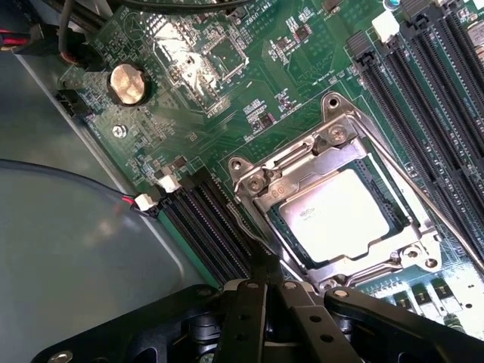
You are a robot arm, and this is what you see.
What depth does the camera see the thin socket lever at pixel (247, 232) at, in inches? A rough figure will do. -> 7
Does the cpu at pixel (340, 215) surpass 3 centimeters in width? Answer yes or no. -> yes
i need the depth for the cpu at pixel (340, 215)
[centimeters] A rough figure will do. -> 14
